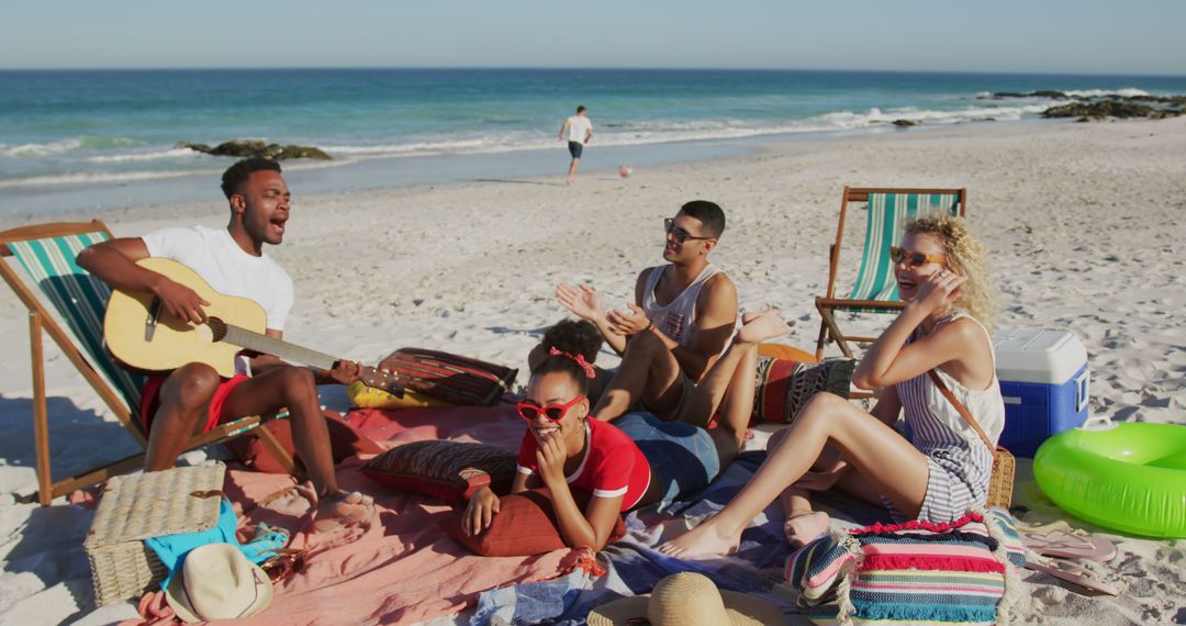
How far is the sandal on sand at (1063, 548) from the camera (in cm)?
320.1
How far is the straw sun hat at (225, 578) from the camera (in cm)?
287.5
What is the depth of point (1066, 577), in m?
3.029
